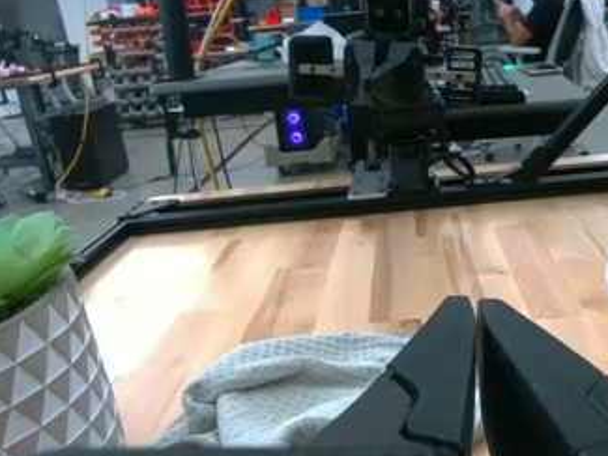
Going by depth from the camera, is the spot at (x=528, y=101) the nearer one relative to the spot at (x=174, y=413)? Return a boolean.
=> false
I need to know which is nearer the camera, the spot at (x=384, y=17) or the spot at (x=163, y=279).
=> the spot at (x=384, y=17)
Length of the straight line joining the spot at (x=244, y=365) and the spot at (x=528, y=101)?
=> 75 cm
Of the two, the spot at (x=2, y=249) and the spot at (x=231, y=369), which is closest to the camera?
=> the spot at (x=2, y=249)
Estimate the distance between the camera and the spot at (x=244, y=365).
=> 41 cm
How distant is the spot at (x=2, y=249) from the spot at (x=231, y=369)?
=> 15 cm
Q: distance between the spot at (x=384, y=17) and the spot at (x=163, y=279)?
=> 35 cm
